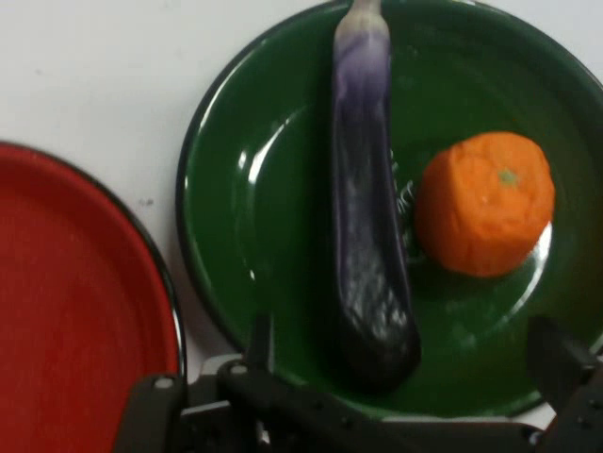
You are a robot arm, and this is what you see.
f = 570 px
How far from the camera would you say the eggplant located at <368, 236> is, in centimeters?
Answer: 25.6 cm
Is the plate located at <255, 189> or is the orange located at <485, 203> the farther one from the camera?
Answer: The plate
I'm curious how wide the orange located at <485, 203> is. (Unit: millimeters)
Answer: 63 mm
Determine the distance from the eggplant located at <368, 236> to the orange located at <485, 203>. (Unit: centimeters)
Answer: 5.3 cm
